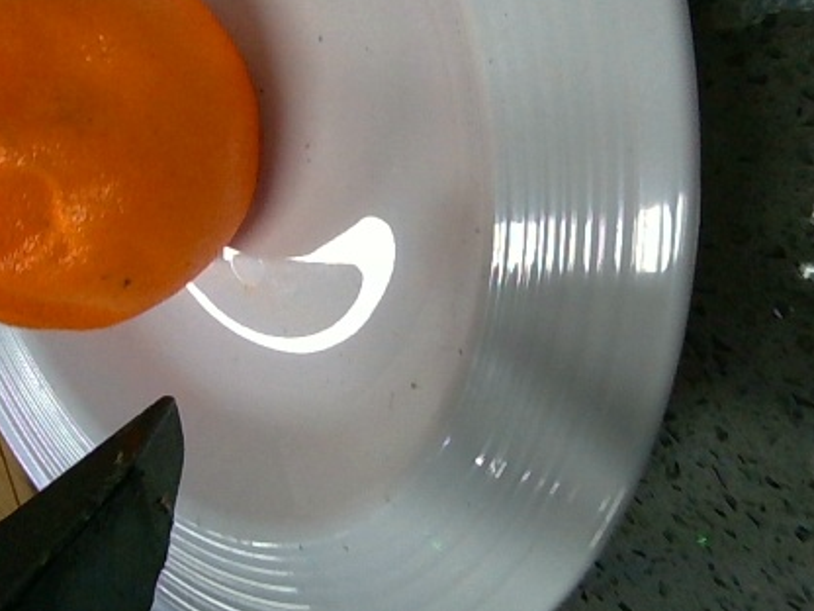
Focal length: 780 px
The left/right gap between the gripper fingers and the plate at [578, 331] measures 1.3 centimeters to the right.
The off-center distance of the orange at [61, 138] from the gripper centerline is 6.7 centimeters to the left.
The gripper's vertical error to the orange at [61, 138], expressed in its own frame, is 2.1 centimeters up.
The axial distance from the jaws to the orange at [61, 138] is 4.3 centimeters.
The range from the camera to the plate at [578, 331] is 10.3 centimeters.
